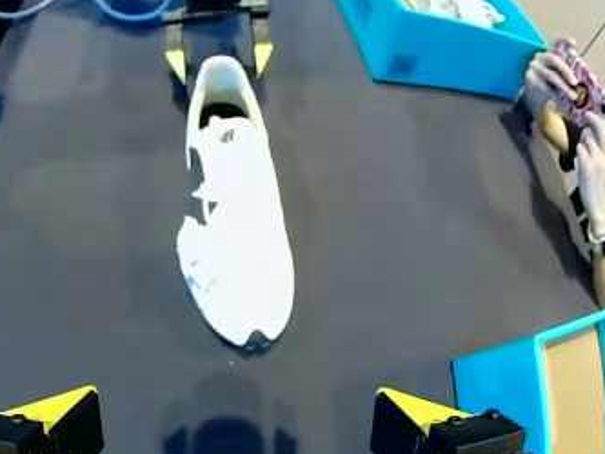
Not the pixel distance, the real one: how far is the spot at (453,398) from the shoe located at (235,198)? 32.0cm.
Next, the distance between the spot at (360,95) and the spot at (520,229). 30.3cm.
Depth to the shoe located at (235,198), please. 33.4cm.
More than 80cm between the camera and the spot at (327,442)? No.
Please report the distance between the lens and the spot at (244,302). 32.1cm.
